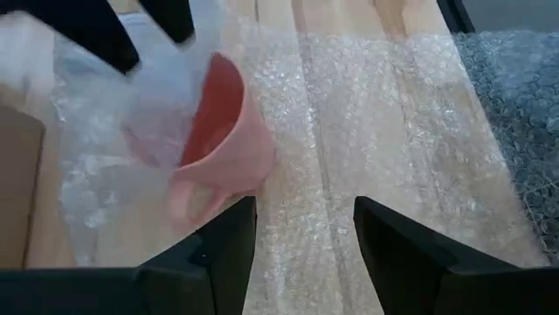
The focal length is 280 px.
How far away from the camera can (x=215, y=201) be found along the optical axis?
0.795ft

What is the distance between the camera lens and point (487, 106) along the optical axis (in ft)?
0.76

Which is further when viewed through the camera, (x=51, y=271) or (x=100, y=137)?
(x=100, y=137)

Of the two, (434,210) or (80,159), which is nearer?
(434,210)

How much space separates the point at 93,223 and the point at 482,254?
1.053 ft

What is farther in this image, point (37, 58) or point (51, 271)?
point (37, 58)

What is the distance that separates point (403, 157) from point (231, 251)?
0.662ft

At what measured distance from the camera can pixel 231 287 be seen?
73 mm

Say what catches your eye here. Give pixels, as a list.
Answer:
- pink mug (218,131)

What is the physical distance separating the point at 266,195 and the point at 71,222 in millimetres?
207

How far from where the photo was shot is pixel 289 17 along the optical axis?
0.32 m

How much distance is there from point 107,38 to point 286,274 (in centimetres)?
19.4

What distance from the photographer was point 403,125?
245 millimetres

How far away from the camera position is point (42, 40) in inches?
15.76

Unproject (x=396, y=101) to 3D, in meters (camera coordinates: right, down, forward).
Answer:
(0.103, -0.053, 0.254)

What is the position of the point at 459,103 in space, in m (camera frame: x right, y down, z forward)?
(0.152, -0.048, 0.239)

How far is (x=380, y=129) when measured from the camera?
0.813 ft

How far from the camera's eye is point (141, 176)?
0.28 metres
